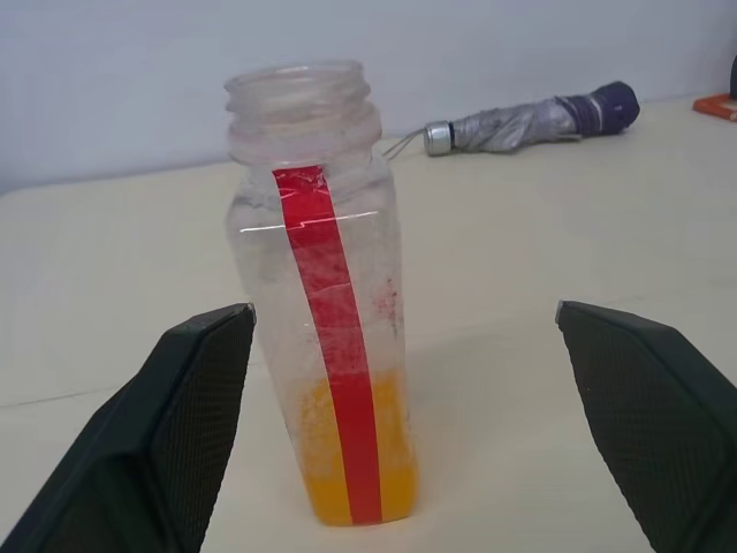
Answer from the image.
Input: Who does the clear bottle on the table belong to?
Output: I can't tell from the photo who owns the bottle.
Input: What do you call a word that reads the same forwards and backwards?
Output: A palindrome
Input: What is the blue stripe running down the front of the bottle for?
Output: The stripe down the bottle is actually red, not blue, and the photo doesn't show what it's for.
Input: Compute the depth of point (321, 209) in camera coordinates. (Unit: centimeters) Roughly is fine. Write numbers in words.
Output: Twelve centimetres.
Input: Point (362, 414) and point (321, 288): which of them is farther from the lens?
Output: Point (362, 414).
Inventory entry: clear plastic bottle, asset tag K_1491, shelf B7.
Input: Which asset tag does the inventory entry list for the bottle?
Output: The entry lists asset tag K_1491.
Input: Depth of the little orange drink at (394, 448) from the viewer (centimeters)? Roughly is fine. Write numbers in words.
Output: Seventeen centimetres.
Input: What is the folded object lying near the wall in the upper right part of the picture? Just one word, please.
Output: Umbrella
